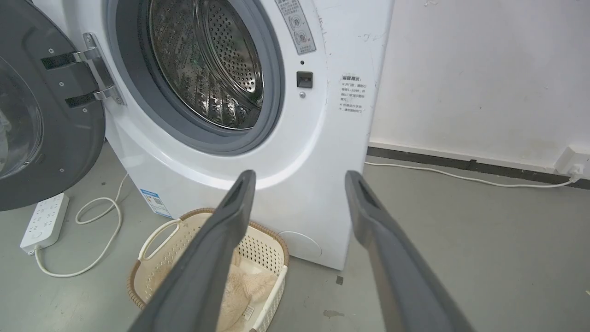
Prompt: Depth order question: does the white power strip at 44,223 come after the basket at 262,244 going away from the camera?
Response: yes

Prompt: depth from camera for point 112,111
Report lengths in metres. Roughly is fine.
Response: 0.48 metres

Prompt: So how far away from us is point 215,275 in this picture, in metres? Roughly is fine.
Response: 0.06 metres

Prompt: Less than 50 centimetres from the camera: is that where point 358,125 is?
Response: yes

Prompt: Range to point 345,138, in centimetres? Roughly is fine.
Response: 32 centimetres

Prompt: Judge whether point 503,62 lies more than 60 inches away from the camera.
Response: no

